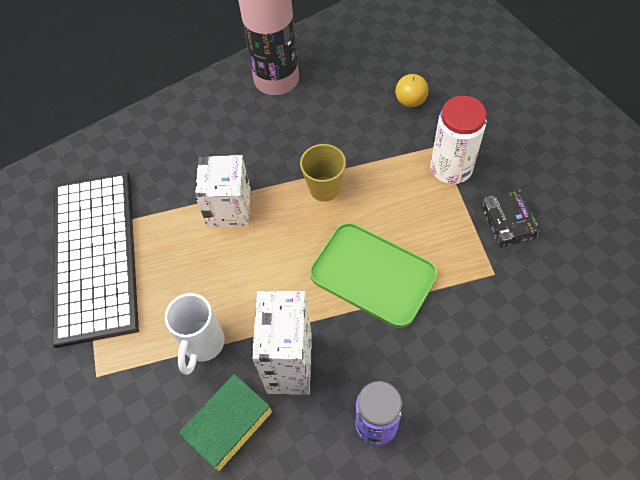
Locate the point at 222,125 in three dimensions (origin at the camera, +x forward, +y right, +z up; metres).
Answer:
(1.213, -0.181, 0.213)

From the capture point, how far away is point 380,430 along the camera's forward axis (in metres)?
0.84

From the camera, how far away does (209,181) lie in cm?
103.4

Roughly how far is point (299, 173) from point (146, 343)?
1.277ft

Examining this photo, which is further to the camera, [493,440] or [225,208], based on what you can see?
[225,208]

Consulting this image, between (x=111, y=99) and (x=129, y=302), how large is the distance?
1501 millimetres

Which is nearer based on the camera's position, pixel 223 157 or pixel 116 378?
pixel 116 378

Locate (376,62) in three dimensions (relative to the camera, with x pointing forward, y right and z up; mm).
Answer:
(1271, 110, 345)

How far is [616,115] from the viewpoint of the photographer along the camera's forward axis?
1186 mm

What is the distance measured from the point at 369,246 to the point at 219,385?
1.066ft

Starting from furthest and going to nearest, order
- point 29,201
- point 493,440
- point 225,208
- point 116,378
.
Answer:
point 29,201 → point 225,208 → point 116,378 → point 493,440

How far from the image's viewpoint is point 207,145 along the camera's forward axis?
1.19 meters

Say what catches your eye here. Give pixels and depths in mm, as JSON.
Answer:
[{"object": "jar", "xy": [458, 139], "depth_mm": 1013}, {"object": "box", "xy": [282, 342], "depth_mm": 830}]

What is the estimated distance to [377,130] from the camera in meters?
1.19

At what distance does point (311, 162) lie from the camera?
1.10 meters

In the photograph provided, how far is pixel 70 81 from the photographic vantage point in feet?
7.82

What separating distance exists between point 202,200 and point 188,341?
23.5 cm

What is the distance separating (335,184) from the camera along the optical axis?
1072mm
